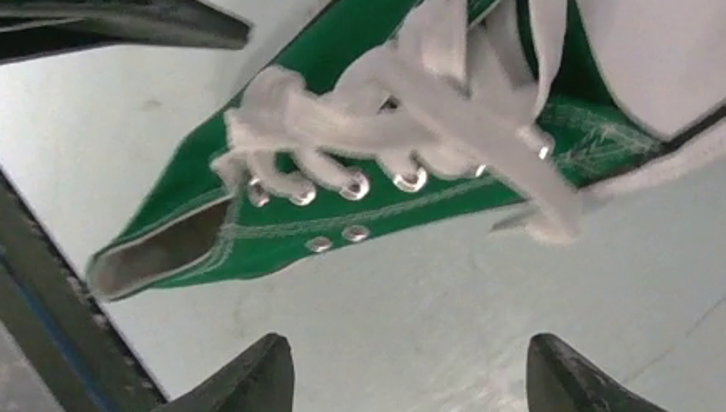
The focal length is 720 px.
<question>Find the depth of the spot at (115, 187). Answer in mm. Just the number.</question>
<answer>387</answer>
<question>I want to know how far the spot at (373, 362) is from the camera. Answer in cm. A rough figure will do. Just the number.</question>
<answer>31</answer>
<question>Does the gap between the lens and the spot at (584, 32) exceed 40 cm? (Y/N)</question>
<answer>N</answer>
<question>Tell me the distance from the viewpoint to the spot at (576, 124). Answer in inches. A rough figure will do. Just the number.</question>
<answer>7</answer>
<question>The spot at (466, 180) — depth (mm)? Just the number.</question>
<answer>192</answer>
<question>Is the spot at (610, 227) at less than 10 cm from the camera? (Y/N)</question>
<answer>N</answer>
